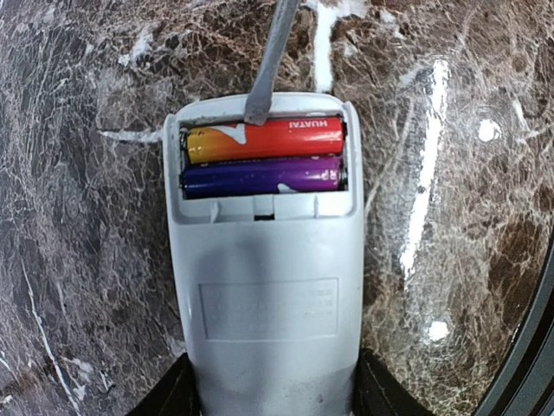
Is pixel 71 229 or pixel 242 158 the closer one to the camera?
pixel 242 158

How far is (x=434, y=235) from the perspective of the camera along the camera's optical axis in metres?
0.085

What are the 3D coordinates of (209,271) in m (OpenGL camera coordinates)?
(-0.016, -0.017, -0.077)

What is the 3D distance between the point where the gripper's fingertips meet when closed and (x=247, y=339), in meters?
0.024

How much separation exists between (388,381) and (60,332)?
0.162m

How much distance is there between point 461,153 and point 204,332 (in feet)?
0.314

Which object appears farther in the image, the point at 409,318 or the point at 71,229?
the point at 71,229

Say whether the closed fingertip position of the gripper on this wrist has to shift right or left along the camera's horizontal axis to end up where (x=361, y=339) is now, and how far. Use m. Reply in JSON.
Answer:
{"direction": "right", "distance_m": 0.030}

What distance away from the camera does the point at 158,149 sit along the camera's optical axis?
100mm

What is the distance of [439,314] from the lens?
0.087 metres

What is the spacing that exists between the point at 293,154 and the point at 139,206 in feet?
0.206

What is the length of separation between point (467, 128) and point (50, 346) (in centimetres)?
23.0

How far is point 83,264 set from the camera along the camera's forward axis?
0.377 ft

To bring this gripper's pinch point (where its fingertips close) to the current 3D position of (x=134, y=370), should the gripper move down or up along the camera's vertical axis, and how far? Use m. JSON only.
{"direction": "down", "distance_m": 0.023}

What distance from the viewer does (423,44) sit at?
3.06 inches

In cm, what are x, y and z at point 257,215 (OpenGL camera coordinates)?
(-0.3, -0.2, -7.7)

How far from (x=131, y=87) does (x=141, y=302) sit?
0.281 feet

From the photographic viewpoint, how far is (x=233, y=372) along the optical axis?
0.260ft

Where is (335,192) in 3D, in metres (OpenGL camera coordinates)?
(0.017, 0.004, -0.076)

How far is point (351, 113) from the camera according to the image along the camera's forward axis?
76 mm

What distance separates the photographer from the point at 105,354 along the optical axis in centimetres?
12.0

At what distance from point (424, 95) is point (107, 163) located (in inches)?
4.62

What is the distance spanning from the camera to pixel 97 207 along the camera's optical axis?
0.358 feet

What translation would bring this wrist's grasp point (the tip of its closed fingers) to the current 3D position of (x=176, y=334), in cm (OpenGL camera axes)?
(-4.0, 0.3, -1.6)
